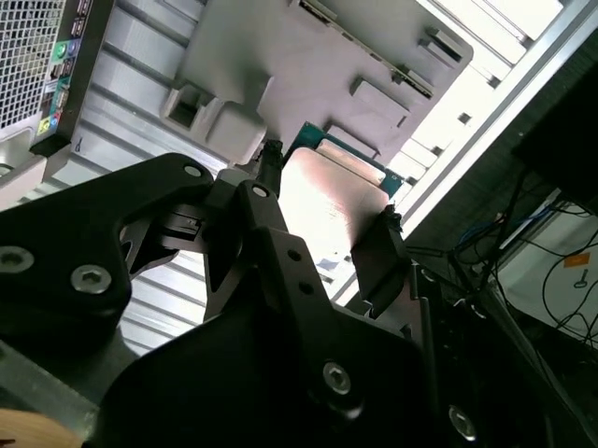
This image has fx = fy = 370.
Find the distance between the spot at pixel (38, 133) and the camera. 319 millimetres
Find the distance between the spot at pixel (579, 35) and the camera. 322 millimetres
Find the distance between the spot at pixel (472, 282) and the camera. 1195 millimetres
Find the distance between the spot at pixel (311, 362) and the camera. 62 millimetres
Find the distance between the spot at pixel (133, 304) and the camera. 487 millimetres
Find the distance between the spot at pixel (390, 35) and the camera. 316 millimetres
